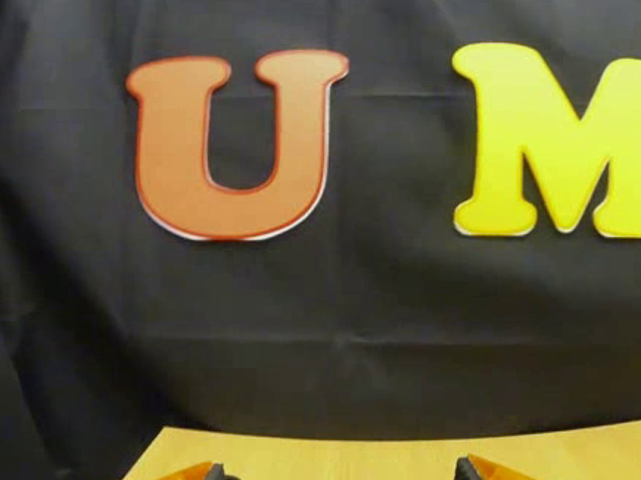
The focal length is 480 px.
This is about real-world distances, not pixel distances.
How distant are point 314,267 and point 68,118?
443 millimetres

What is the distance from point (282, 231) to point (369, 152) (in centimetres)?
16.1

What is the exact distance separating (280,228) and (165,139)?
216 mm

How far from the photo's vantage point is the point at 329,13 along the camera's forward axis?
57.4cm

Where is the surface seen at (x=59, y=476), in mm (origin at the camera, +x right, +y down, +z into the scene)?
(-447, 437, 598)

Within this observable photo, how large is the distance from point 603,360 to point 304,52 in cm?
64.3

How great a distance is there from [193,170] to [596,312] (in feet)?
1.946

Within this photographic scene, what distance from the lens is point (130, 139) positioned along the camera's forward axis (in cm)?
61.5

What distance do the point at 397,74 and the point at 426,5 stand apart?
0.130 meters

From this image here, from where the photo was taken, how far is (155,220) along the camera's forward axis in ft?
2.034

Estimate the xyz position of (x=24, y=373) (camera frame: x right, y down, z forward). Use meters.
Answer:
(-0.469, 0.227, 0.599)

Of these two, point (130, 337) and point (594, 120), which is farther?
point (130, 337)

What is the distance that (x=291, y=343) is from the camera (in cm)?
61.4

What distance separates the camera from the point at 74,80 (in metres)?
0.600

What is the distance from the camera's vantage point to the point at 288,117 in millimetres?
590

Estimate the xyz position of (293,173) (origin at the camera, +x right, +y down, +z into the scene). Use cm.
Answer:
(-3.5, -9.8, 59.4)

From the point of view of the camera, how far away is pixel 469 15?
549mm

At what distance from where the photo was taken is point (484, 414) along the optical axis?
0.592 m

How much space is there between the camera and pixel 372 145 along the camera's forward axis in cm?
58.1
